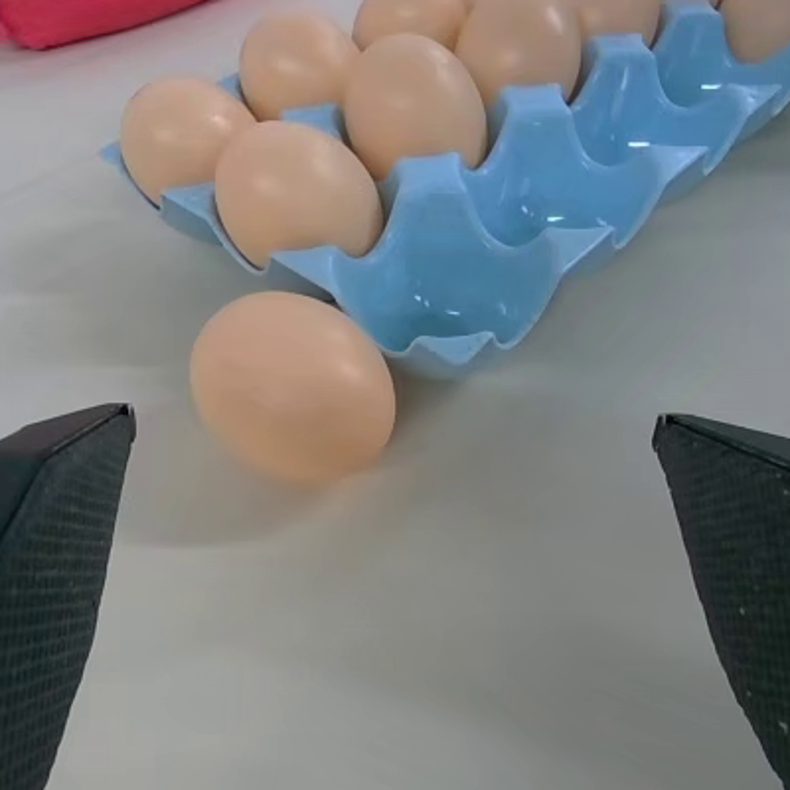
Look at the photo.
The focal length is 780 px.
To get to the tan egg, must the light-blue egg carton at [471, 259] move right or left in the picture? Left.
Is the tan egg narrow enough for fingers limited to a 2.9 inches opening? Yes.
Which way in the image, up or down, should the robot move the light-blue egg carton at [471, 259] to put it at the tan egg? Down.
